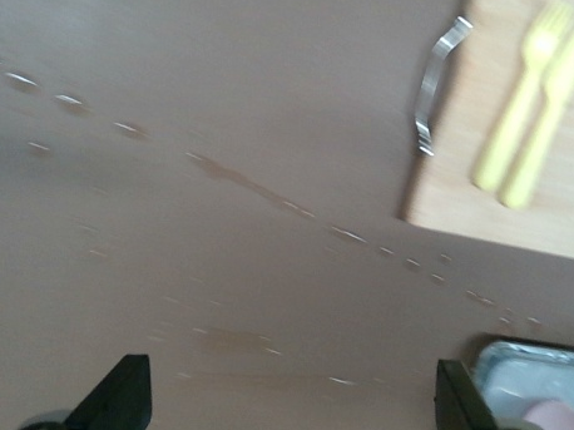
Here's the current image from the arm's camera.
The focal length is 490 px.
[INFO] viewer distance to pixel column 552, row 377: 17.6 inches
[INFO] distance camera to pixel column 449, row 233: 17.2 inches
[INFO] dist pixel column 449, row 233 to pixel column 293, row 365: 7.5 inches
[INFO] pixel column 148, row 384 to pixel column 174, row 316 dist: 11.3 inches
[INFO] camera-to-pixel column 174, row 316 distance: 17.2 inches
[INFO] pixel column 385, row 325 z-depth: 18.1 inches
